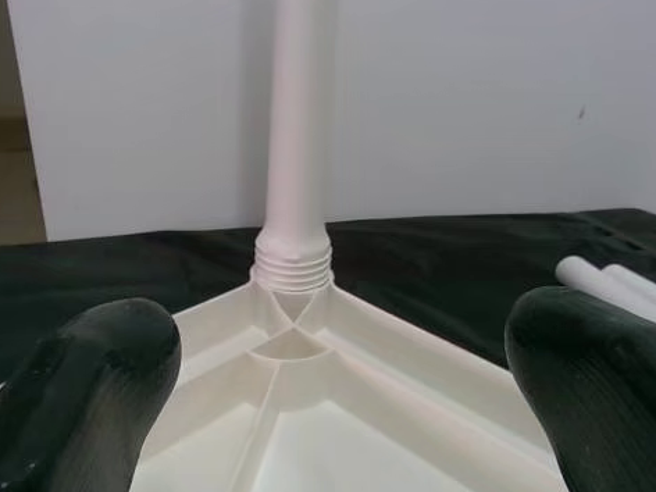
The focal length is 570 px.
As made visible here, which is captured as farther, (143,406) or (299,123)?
(299,123)

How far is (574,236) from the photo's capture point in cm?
63.0

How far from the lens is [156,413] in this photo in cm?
9.1

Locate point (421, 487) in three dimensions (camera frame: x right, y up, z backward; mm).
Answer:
(47, -121, -276)

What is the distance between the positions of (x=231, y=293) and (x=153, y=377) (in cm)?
26.8

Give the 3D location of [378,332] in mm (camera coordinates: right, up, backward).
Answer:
(30, -52, -338)

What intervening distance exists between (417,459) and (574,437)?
229 mm

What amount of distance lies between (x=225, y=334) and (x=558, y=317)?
28.3 cm

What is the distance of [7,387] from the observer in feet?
0.211

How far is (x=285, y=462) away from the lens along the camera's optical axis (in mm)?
276

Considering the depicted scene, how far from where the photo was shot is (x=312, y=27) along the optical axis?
1.004 ft

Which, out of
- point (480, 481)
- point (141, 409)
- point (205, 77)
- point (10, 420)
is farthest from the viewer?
point (205, 77)

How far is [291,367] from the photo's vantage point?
0.322 meters

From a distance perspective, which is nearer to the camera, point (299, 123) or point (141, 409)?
point (141, 409)

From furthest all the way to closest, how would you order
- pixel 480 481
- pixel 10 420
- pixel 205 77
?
pixel 205 77, pixel 480 481, pixel 10 420

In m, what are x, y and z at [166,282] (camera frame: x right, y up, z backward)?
(-0.131, -0.030, -0.446)

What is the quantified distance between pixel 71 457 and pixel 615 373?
0.067 metres

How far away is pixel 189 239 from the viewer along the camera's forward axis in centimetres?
50.6

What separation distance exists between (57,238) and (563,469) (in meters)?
0.490

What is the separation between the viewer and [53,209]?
47.6 cm

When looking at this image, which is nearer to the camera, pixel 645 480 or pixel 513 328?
pixel 645 480

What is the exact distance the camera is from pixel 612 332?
3.01 inches
